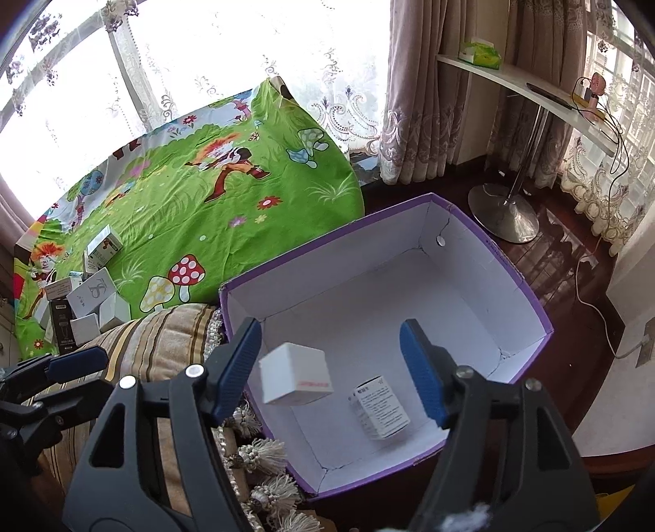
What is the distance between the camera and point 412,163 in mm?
1020

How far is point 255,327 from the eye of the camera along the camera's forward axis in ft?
0.358

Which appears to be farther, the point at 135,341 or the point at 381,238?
the point at 381,238

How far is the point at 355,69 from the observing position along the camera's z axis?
75.2 cm

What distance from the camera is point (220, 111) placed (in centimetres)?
58.5

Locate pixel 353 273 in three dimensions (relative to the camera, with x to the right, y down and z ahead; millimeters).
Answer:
(31, 28, 364)

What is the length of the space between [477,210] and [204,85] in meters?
1.260

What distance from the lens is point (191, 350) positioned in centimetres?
18.6

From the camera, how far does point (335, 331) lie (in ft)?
1.067

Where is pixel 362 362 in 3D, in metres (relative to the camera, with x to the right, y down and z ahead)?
(0.040, 0.137, 0.298)

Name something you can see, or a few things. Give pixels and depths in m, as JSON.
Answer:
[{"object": "purple cardboard box", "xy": [528, 295], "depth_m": 0.217}, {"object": "white shelf", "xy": [505, 76], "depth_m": 0.514}]

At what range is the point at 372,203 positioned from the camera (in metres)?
1.164

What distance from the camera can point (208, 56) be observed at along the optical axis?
51.4cm

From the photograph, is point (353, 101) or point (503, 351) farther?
point (353, 101)

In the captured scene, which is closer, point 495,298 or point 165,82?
point 495,298

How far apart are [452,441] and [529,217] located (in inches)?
56.37

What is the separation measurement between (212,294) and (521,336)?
380 millimetres

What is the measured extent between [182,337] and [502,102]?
1609mm
